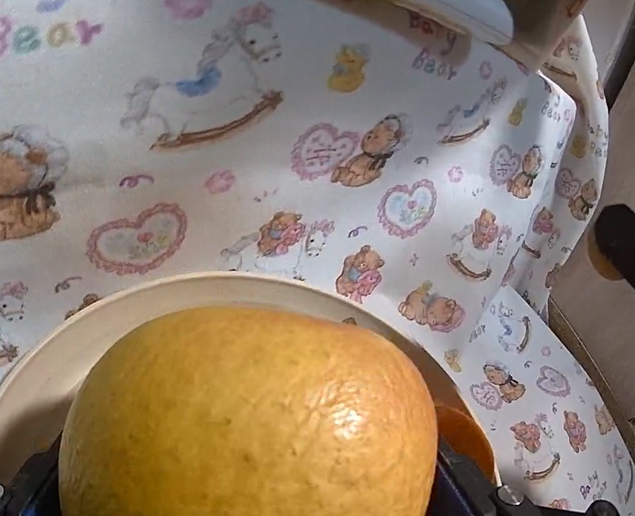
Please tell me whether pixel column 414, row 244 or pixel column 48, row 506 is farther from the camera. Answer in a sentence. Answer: Pixel column 414, row 244 is farther.
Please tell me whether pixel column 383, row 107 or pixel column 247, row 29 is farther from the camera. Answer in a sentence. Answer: Pixel column 383, row 107 is farther.
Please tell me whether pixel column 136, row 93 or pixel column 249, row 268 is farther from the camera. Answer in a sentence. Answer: Pixel column 249, row 268 is farther.
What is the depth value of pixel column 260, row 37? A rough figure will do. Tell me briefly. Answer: Roughly 9 centimeters from the viewpoint.
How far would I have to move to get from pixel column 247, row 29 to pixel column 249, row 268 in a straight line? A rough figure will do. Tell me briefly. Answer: Roughly 10 centimeters.
